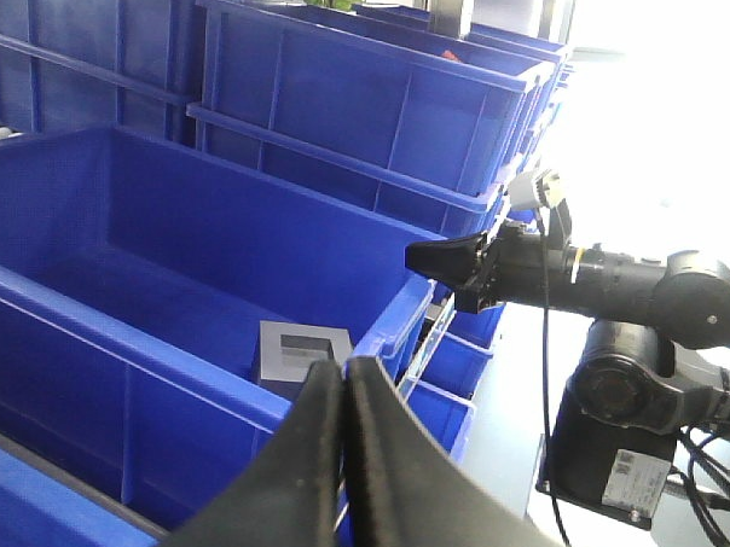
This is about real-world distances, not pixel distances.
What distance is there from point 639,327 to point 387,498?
491mm

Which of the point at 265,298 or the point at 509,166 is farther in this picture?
the point at 509,166

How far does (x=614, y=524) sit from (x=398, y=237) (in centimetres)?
33.4

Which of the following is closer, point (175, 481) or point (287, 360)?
point (175, 481)

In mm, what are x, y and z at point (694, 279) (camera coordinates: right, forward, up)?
(231, 434, -4)

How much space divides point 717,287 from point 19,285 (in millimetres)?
480

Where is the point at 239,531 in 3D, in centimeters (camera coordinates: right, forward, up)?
(-1.3, 6.4, -2.7)

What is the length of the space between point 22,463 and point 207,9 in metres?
0.69

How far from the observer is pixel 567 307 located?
19.10 inches

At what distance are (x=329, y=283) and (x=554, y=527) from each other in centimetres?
33.8

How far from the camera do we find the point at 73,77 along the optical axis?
3.202 ft

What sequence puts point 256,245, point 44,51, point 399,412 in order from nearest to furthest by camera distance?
point 399,412
point 256,245
point 44,51

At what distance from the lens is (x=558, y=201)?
46.2cm

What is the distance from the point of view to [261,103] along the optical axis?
32.78 inches

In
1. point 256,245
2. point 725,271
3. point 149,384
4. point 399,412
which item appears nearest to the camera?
point 399,412

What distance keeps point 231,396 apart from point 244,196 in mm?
391

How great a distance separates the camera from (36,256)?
708mm

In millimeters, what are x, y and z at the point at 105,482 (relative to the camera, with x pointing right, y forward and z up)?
(-201, 466, -162)

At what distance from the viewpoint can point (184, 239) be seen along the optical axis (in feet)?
2.50

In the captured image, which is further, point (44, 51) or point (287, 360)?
point (44, 51)

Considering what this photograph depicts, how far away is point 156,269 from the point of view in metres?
0.75

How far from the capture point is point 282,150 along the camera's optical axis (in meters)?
0.86

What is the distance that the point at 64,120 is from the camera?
3.350 ft
